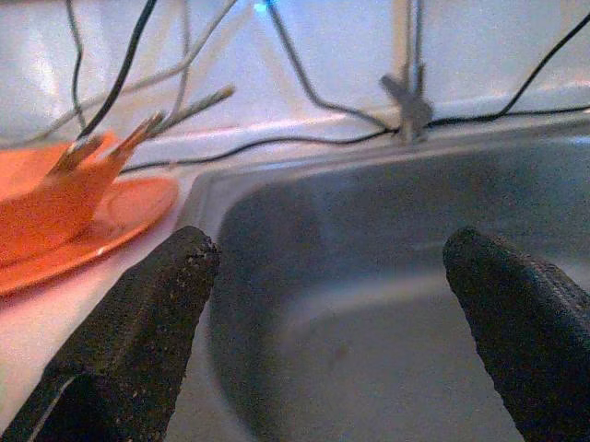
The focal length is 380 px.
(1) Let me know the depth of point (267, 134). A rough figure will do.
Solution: 469mm
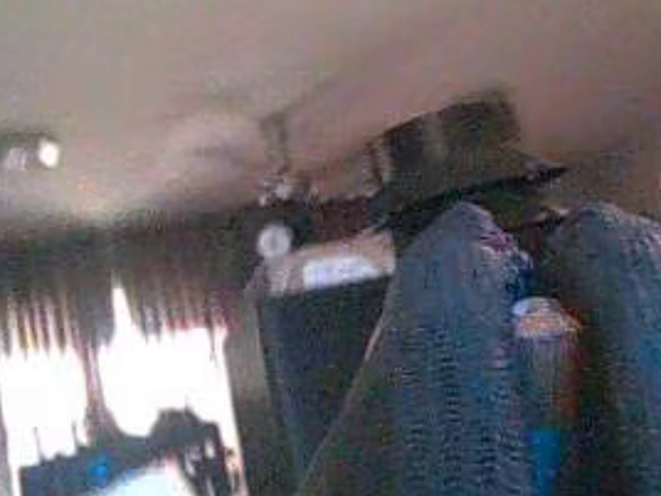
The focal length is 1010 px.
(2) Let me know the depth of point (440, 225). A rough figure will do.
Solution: 91mm
